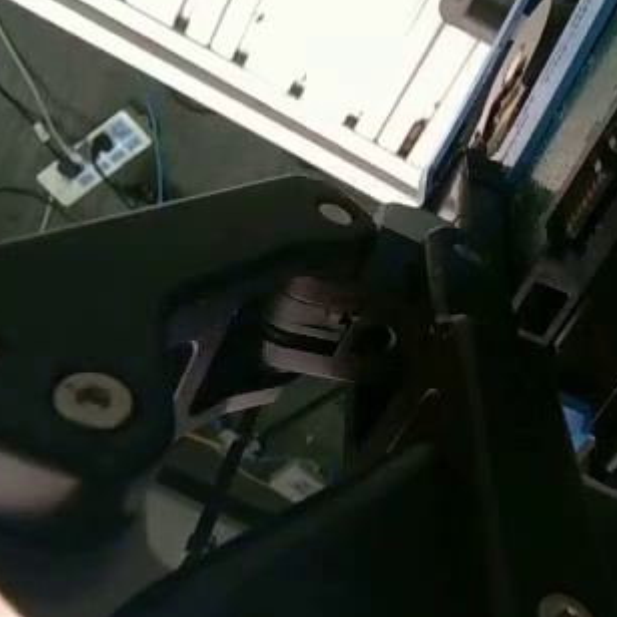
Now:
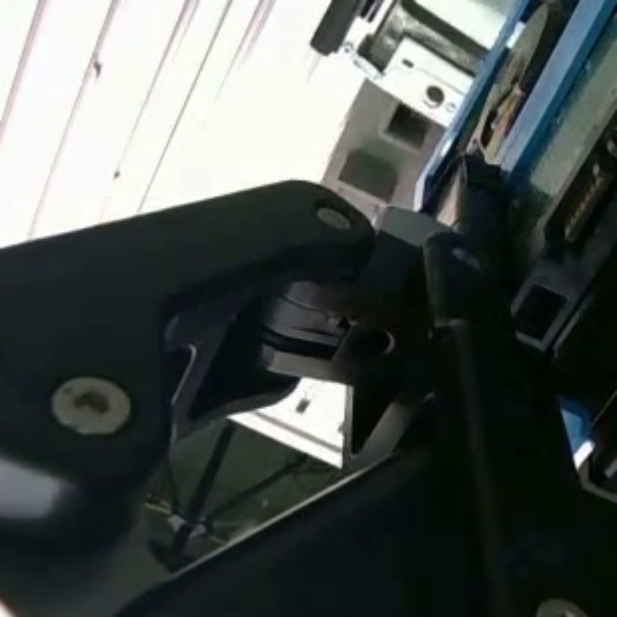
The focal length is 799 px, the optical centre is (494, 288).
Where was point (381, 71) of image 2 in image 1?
out of view
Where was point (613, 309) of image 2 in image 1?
moved
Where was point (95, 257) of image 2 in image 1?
on the gripper
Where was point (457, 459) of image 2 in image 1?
on the gripper
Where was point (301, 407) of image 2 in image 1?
hidden
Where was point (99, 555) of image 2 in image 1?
on the gripper
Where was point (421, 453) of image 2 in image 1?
on the gripper
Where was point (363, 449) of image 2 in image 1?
on the gripper
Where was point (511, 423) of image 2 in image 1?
on the gripper
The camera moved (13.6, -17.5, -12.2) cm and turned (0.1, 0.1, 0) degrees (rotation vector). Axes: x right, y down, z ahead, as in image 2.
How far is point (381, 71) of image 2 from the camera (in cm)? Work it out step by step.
In image 1: out of view, so can't triangulate
Depth by eye ≈ 34.4 cm
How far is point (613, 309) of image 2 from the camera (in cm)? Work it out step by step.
In image 1: it moved, so can't triangulate
Depth by eye ≈ 12.5 cm
